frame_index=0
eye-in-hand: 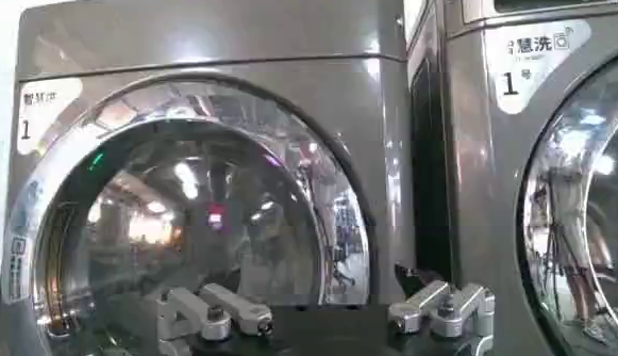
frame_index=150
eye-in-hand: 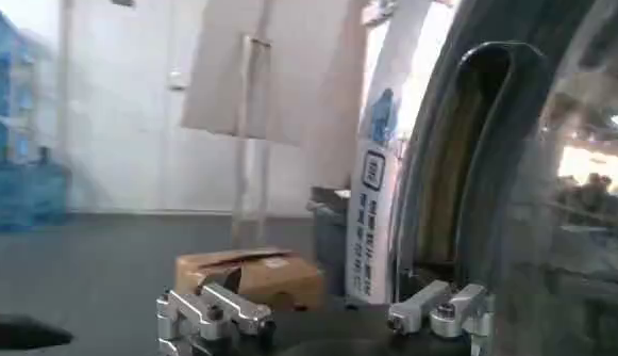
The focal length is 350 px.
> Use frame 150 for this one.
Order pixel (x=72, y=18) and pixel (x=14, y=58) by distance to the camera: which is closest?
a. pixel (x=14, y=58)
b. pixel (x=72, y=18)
a. pixel (x=14, y=58)
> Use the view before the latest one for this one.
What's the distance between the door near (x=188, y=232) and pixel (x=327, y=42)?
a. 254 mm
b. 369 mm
b. 369 mm
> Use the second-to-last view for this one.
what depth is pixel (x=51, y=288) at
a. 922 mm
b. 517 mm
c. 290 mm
b. 517 mm
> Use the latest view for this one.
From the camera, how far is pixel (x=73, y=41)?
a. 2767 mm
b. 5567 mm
a. 2767 mm
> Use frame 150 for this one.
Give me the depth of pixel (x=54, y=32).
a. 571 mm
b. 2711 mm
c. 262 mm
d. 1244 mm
b. 2711 mm
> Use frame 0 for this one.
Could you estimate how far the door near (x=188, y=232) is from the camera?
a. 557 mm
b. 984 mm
a. 557 mm
